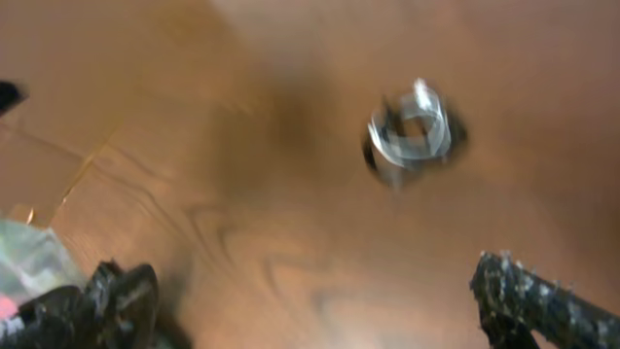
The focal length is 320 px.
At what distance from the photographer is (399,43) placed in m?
0.506

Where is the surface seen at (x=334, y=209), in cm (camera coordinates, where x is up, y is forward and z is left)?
(-4.8, 43.6, -3.4)

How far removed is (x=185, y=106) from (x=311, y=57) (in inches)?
13.26

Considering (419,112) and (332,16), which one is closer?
(419,112)

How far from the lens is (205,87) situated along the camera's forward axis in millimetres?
730

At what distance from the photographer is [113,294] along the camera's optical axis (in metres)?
0.074

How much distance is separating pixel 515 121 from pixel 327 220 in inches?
10.20

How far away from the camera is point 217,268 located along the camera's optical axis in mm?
491

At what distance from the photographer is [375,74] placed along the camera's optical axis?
19.75 inches

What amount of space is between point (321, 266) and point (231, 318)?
15.4cm

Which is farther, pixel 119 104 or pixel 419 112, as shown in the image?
pixel 119 104

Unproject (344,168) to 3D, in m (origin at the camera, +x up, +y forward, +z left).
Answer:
(0.008, 0.456, -0.049)

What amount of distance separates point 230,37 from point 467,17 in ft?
1.782

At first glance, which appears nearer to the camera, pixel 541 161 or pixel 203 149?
pixel 541 161

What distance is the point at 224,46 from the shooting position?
2.531 feet

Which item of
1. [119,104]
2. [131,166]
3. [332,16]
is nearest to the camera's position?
[332,16]

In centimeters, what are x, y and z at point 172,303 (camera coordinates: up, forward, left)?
(-20.8, 50.5, 22.1)

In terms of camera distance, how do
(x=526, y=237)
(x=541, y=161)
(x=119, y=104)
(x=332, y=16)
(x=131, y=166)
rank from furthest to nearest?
(x=119, y=104) → (x=131, y=166) → (x=332, y=16) → (x=541, y=161) → (x=526, y=237)

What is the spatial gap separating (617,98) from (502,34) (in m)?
0.157

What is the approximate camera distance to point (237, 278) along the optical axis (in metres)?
0.465

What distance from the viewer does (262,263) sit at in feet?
1.491

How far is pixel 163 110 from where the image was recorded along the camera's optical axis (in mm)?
785

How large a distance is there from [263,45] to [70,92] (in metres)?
0.522
